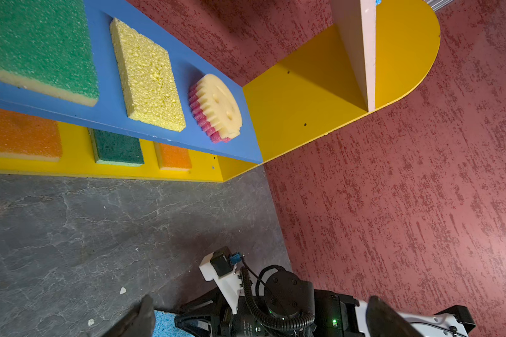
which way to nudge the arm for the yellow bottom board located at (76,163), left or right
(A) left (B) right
(A)
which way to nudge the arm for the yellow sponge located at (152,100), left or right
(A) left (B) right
(A)
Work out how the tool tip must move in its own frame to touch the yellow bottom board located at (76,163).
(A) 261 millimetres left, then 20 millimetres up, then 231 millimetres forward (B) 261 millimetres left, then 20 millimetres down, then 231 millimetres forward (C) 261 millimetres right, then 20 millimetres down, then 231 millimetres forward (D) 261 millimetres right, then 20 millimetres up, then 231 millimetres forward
(B)
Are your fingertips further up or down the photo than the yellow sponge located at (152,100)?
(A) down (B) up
(A)
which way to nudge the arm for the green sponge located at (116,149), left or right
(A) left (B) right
(A)
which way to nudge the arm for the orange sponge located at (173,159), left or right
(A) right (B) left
(B)
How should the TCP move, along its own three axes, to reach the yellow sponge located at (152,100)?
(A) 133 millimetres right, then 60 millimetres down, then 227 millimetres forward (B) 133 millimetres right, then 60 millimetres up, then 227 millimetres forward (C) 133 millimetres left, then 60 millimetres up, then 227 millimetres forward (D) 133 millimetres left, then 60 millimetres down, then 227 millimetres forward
(C)
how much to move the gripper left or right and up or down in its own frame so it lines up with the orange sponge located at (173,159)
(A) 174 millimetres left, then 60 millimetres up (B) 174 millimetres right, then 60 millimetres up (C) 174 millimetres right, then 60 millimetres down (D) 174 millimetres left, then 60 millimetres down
(D)
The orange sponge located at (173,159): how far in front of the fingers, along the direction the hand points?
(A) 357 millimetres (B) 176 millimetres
(A)
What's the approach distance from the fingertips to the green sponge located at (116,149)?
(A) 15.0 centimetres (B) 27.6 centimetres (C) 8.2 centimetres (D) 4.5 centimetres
(B)
